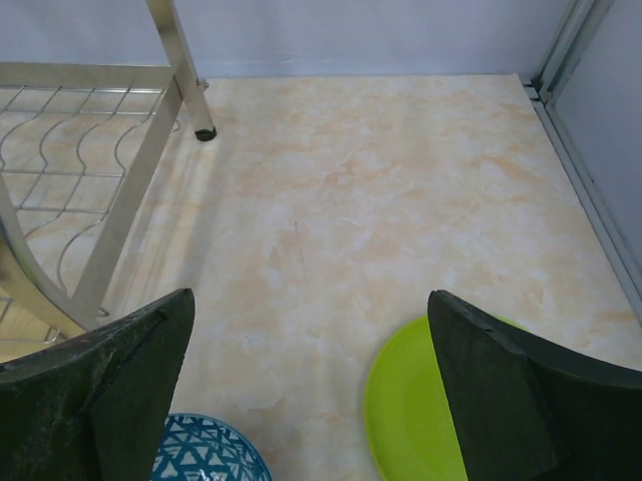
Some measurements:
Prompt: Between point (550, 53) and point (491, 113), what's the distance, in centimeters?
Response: 13.4 cm

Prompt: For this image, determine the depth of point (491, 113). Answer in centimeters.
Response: 45.4 cm

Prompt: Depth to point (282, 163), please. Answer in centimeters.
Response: 41.2 cm

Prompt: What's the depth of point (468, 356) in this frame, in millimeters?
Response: 111 mm

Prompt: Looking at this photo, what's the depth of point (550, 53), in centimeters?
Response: 49.1 cm

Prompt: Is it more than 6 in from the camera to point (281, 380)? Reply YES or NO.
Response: YES

